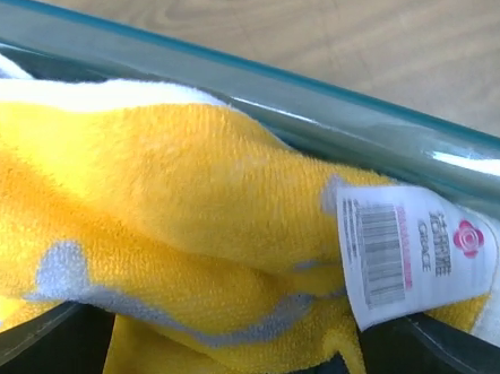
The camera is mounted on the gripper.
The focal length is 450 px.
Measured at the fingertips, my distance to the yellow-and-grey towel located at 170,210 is 5.1 cm.
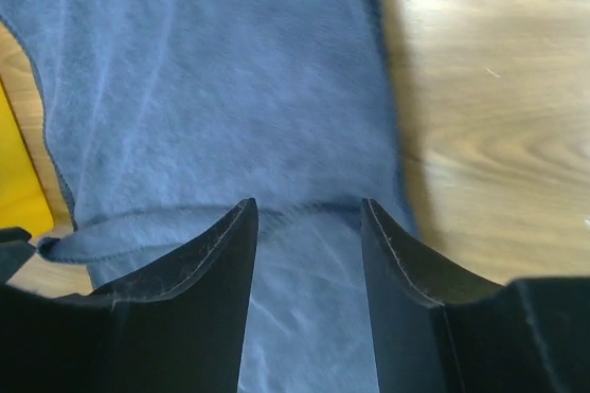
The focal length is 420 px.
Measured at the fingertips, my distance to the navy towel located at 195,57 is 14.0 cm.
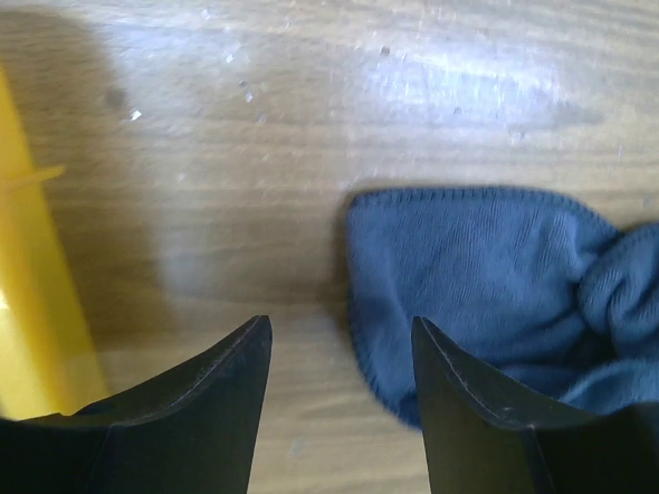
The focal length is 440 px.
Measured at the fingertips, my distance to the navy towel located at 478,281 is 6.7 cm.
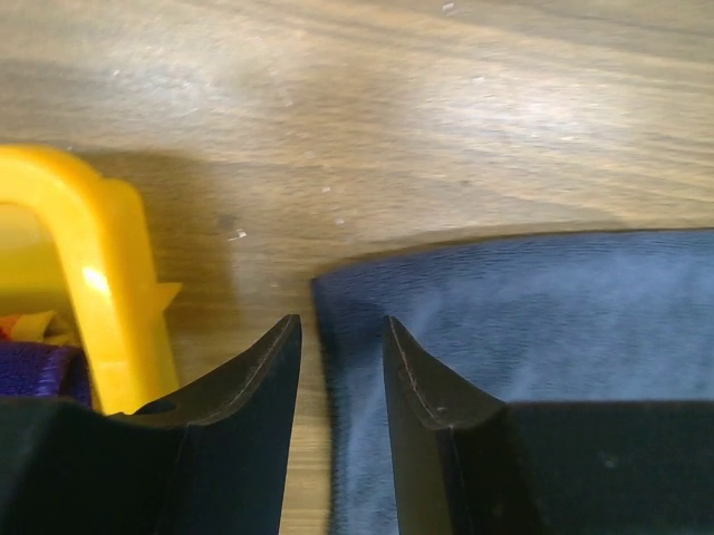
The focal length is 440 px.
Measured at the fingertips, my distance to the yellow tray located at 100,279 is 7.6 cm.
